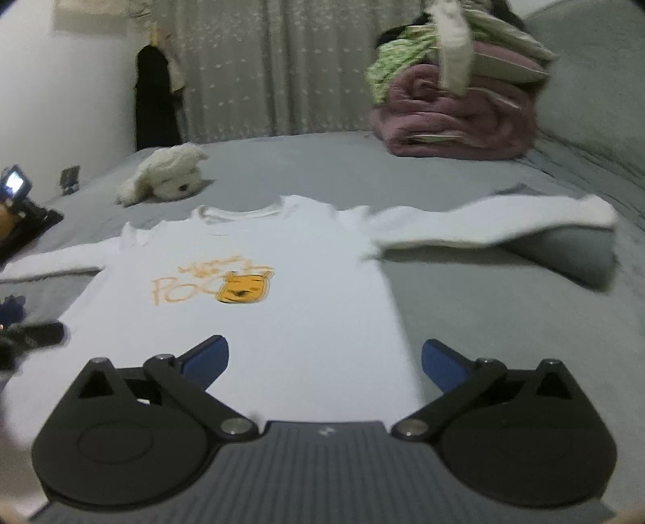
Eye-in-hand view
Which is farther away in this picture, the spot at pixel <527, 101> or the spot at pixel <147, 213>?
the spot at pixel <527, 101>
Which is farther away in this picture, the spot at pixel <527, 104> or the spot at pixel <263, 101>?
the spot at pixel <263, 101>
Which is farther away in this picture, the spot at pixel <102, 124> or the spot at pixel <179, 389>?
the spot at pixel <102, 124>
